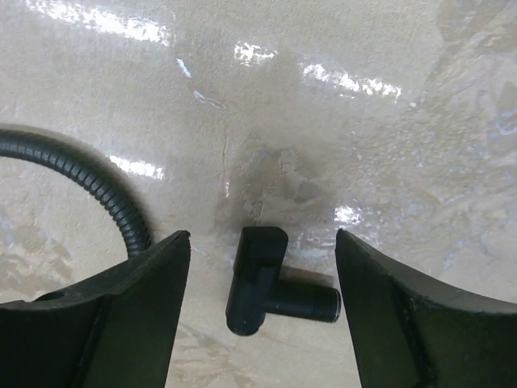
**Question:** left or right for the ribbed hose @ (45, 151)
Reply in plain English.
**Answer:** Left, that's it.

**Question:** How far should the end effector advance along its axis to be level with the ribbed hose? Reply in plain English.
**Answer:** 3.8 cm ahead.

